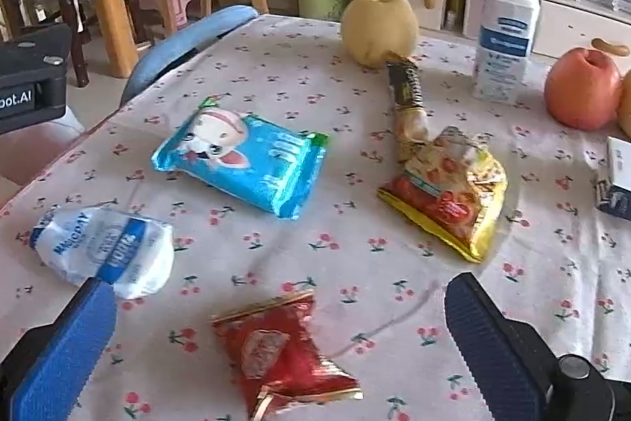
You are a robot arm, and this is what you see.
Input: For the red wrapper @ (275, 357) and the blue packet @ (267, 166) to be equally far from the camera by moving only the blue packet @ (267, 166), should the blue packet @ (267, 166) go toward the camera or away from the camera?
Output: Toward the camera.
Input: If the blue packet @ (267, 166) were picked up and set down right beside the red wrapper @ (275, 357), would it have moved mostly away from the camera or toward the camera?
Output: Toward the camera.
